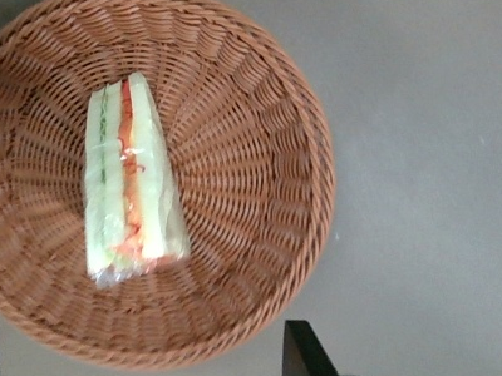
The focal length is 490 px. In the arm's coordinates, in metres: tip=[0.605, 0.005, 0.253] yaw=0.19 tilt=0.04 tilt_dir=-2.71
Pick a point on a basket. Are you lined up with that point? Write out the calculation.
Basket: pixel (251, 291)
Spot straight below the gripper: (168, 211)
Error right in the picture ≈ 0.061 m
Error up in the picture ≈ -0.082 m
Picture right, in the arm's axes = (cos(yaw), sin(yaw)) = (cos(0.19), sin(0.19)) = (0.982, 0.189)
Picture up, in the arm's axes = (-sin(yaw), cos(yaw)) = (-0.189, 0.982)
Move = error right × picture right + error up × picture up = 0.061 × (0.982, 0.189) + (-0.082) × (-0.189, 0.982) = (0.075, -0.069) m
Target = tip + move = (0.605, 0.005) + (0.075, -0.069) = (0.680, -0.064) m
Distance to move = √(0.075² + (-0.069)²) = 0.102 m
Lined up (within 0.02 m)? 0.102 ≥ 0.02, so no
